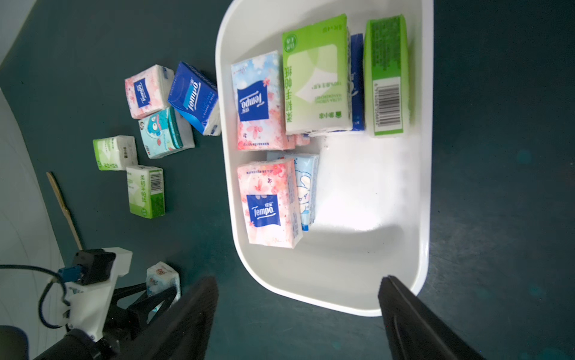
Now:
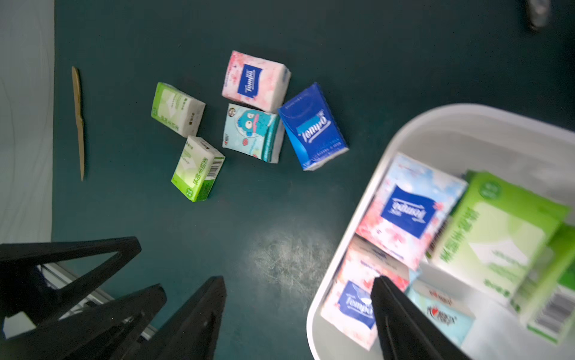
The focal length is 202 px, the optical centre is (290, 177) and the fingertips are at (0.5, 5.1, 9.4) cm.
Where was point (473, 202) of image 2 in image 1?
[286, 61]
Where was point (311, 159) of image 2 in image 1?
[203, 121]
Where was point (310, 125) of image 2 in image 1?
[189, 95]
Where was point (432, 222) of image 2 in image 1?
[269, 98]
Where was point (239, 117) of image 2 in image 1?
[147, 125]
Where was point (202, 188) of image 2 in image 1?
[153, 203]
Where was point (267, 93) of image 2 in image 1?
[155, 93]
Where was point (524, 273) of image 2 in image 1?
[342, 88]
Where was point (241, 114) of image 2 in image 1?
[148, 122]
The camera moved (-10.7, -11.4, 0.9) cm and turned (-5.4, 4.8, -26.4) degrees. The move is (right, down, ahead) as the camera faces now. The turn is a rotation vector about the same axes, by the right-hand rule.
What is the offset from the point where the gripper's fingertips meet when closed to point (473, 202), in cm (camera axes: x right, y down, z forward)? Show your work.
Same point in image 1: (286, 61)
Lens distortion: small
Without the rotation = (286, 61) rotated by (5.4, -4.8, 26.4) degrees = (328, 43)
Shift in y = 43 - 202 = -159 px
Pixels from centre = 43 - 177 = -134 px
Depth = (focal length × move down - pixels from centre × move ahead) / shift = (202 × (-11.4) - (-134) × 0.9) / (-159) = (-2302.8 - (-120.6)) / (-159) = -2182.2 / (-159) = 13.7 cm
Right of the camera = (x - centre x) × depth / focal length = (473 - 290) × 13.7 / 202 = 12.4 cm
Down from the camera = (y - centre y) × depth / focal length = (202 - 177) × 13.7 / 202 = 1.7 cm
From the fingertips = (right, down, depth) - fingertips = (12.4, 1.7, 13.7) - (0.5, 5.1, 9.4) = (11.9, -3.4, 4.3) cm
Is that point where the fingertips would close? no
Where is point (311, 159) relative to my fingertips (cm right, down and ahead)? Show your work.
Same point in image 1: (203, 121)
Lens distortion: small
Without the rotation = (203, 121) rotated by (5.4, -4.8, 26.4) degrees = (220, 58)
Shift in y = 58 - 159 = -101 px
Pixels from centre = 58 - 177 = -119 px
Depth = (focal length × move down - pixels from centre × move ahead) / shift = (202 × (-11.4) - (-119) × 0.9) / (-101) = (-2302.8 - (-107.1)) / (-101) = -2195.7 / (-101) = 21.7 cm
Right of the camera = (x - centre x) × depth / focal length = (311 - 290) × 21.7 / 202 = 2.3 cm
Down from the camera = (y - centre y) × depth / focal length = (159 - 177) × 21.7 / 202 = -1.9 cm
From the fingertips = (right, down, depth) - fingertips = (2.3, -1.9, 21.7) - (0.5, 5.1, 9.4) = (1.8, -7.0, 12.3) cm
Is that point where the fingertips would close? no
